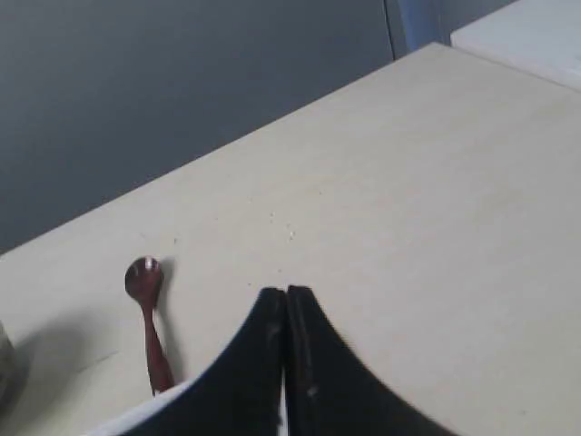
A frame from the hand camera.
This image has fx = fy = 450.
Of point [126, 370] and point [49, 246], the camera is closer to point [126, 370].
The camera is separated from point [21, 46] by 30.0 inches.
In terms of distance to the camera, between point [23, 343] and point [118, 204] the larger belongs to point [118, 204].
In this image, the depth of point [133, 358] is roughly 15.5 inches.
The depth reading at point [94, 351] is 16.6 inches.
